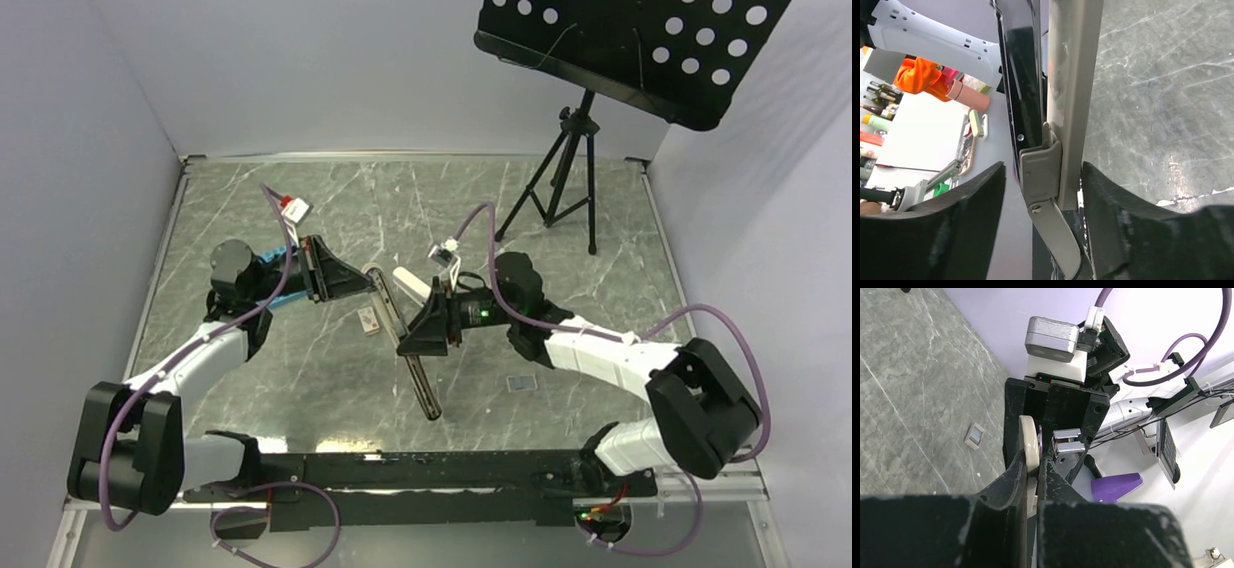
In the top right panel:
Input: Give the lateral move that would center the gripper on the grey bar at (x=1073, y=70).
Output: right: 13 mm
